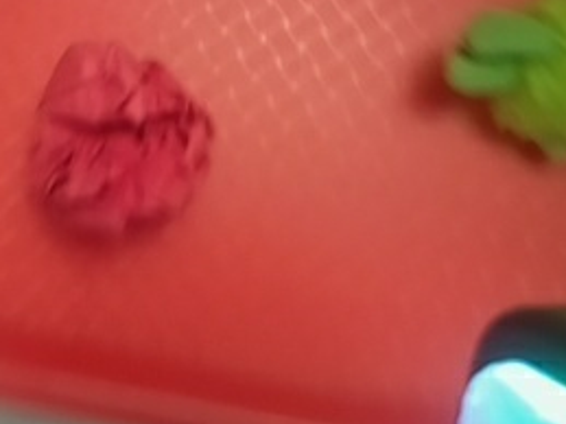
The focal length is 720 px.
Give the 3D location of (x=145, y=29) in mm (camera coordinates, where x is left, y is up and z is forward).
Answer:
(40, 54, 208)

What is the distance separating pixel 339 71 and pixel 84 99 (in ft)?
0.257

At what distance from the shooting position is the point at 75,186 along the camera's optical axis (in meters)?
0.181

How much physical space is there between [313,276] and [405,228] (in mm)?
31

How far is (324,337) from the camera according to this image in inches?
8.52

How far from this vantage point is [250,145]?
21.3cm

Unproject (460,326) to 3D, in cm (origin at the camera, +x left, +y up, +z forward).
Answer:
(-5.3, -3.4, 22.2)

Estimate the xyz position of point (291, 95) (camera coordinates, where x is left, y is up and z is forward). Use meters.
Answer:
(-0.003, 0.035, 0.214)

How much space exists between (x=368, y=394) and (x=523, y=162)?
0.275 feet

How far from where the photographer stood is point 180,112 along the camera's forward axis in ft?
0.612

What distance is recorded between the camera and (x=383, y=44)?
218 millimetres

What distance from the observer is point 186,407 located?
19.8 centimetres

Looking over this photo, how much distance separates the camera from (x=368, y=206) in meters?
0.218

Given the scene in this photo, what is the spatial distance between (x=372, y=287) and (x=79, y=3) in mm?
121

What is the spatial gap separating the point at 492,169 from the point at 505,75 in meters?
0.037

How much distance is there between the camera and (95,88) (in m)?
0.179

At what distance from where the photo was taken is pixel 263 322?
8.42 inches

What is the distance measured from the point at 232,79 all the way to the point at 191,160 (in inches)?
1.45
